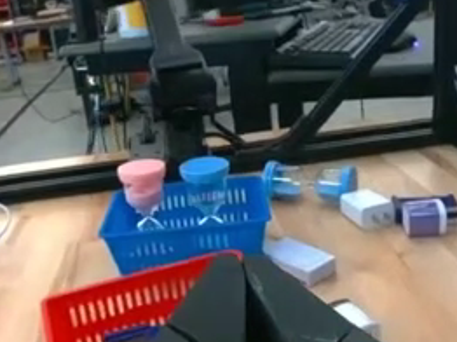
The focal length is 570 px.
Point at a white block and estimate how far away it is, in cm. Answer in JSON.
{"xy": [365, 206], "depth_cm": 56.2}
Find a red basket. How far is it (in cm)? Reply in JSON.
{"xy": [128, 302], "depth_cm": 42.0}
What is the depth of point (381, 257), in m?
0.509
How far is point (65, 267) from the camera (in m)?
0.566
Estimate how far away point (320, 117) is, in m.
0.758
